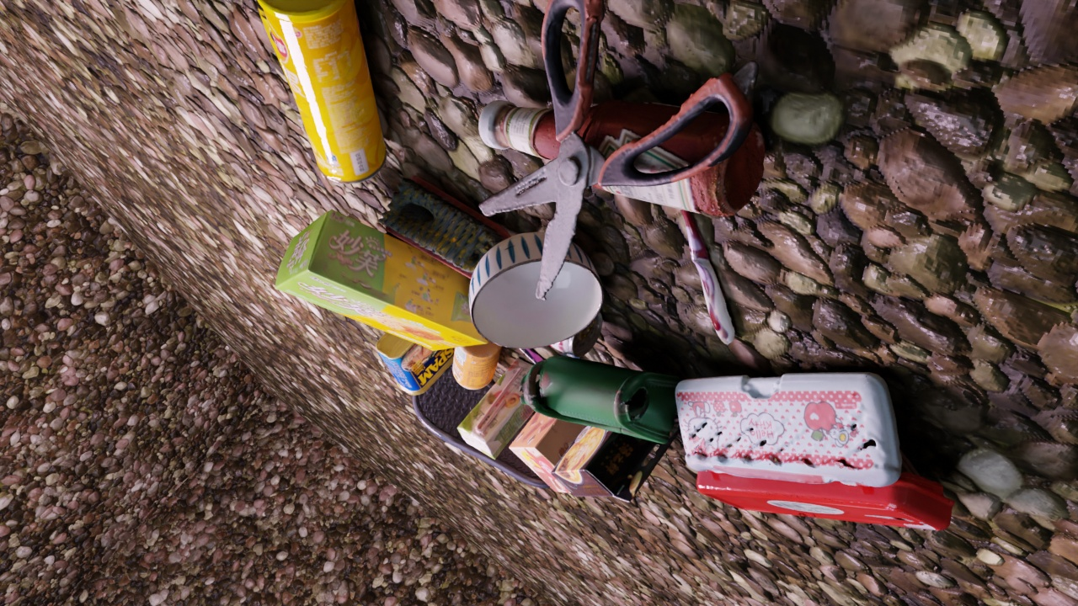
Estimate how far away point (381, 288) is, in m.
0.814
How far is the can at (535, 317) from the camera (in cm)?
76.8
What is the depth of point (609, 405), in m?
0.699
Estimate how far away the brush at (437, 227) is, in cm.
75.8
